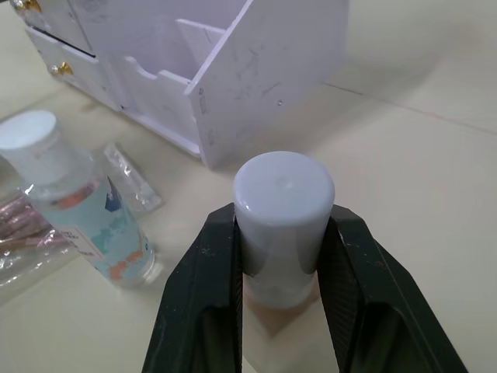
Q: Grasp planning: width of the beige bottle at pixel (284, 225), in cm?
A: 2.1 cm
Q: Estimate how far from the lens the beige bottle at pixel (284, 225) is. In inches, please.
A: 2.7 in
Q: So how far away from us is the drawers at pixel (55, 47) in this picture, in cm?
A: 27.4 cm
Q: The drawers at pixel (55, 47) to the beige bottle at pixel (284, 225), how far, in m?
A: 0.307 m
